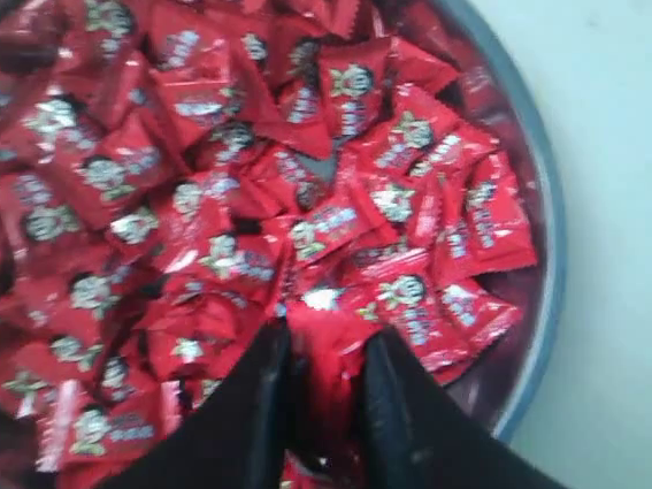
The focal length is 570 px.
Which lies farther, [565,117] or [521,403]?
[565,117]

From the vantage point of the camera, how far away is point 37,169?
194mm

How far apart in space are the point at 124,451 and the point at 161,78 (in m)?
0.125

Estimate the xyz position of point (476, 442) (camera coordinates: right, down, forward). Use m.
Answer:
(0.020, 0.026, 0.076)

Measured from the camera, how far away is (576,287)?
0.254 m

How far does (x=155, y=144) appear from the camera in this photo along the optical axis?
192 millimetres

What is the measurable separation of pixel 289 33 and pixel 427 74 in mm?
59

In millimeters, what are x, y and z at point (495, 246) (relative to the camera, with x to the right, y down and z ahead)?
(63, 1, 213)

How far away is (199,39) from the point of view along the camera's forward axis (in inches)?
7.60

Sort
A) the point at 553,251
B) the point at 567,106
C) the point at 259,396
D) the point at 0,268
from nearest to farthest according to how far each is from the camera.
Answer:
the point at 259,396 → the point at 0,268 → the point at 553,251 → the point at 567,106

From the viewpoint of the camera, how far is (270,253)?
0.662 feet

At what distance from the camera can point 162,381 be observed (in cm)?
21.2

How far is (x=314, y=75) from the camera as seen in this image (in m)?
0.206

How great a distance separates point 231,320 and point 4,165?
0.304ft

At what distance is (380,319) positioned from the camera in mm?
215

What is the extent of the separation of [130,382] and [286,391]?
0.404ft

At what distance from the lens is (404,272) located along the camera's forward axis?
8.50 inches

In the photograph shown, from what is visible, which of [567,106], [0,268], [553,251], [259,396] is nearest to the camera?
[259,396]

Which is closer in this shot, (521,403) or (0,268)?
(0,268)

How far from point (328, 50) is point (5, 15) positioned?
0.105 m

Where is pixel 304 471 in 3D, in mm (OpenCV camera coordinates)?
(-4, 41, 105)

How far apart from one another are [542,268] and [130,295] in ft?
0.496
